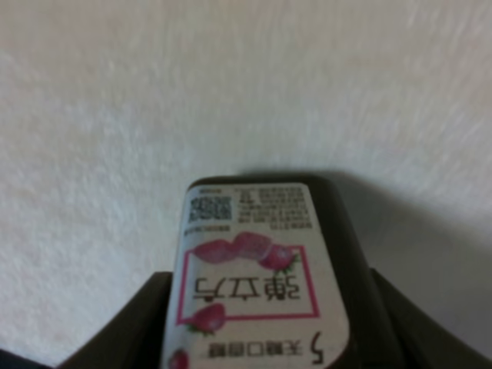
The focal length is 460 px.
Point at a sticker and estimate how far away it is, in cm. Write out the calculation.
Pixel: (255, 303)
Endpoints: (174, 275), (334, 275)
Apparent size = 334 − 174 = 160 px
Actual size ≈ 3.2 cm
Distance = focal length × actual size ÷ apparent size = 460 × 3.2 ÷ 160 = 9.2 cm
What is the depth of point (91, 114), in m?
0.140
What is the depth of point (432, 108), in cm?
11.8
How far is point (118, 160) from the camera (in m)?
0.146
